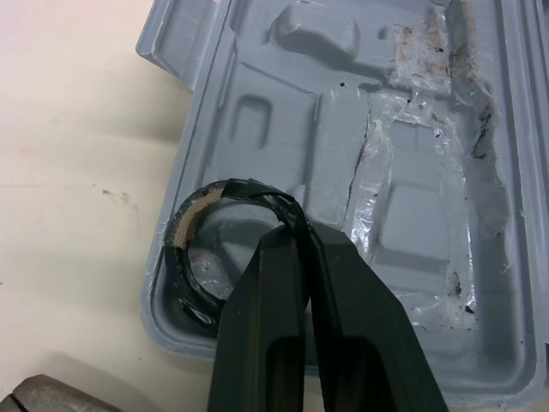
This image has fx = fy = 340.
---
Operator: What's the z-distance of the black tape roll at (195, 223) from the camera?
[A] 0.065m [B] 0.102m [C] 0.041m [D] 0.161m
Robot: B
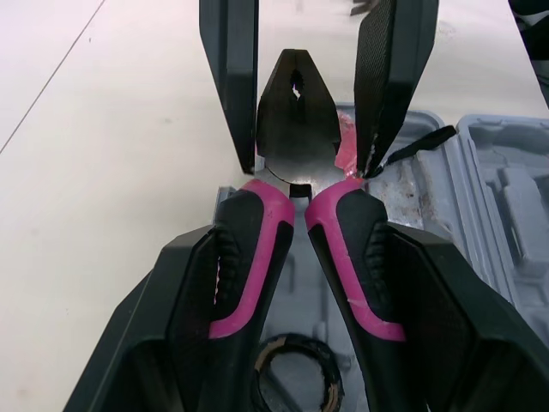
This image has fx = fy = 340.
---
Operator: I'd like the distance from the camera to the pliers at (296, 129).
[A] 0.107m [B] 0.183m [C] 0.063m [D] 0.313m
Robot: A
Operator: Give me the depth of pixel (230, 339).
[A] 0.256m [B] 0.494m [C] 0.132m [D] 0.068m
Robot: D
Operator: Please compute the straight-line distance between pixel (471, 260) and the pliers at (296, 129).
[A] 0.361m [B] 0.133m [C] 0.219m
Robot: B
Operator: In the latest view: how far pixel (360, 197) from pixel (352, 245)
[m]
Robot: 0.013m
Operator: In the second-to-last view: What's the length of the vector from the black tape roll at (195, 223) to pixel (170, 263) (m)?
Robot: 0.014m
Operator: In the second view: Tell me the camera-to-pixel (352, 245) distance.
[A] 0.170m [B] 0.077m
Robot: B
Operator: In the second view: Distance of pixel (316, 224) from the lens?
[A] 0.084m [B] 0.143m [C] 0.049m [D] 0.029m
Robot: A
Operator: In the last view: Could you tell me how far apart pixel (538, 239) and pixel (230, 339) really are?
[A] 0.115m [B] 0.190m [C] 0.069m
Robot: B
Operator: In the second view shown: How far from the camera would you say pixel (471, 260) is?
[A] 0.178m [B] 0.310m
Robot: A
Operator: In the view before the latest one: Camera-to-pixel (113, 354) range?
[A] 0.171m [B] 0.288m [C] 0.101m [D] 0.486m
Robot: C
